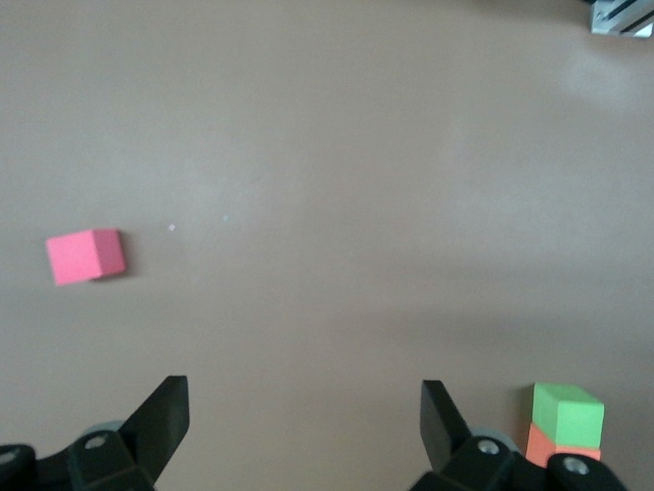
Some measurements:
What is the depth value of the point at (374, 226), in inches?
21.7 in.
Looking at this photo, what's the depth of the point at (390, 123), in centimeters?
54.4 cm.
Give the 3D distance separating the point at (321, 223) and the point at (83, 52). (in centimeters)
40.0 cm.
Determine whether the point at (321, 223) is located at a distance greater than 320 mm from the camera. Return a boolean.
True
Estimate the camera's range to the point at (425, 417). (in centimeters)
14.5 cm.
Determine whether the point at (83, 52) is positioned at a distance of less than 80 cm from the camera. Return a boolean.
True
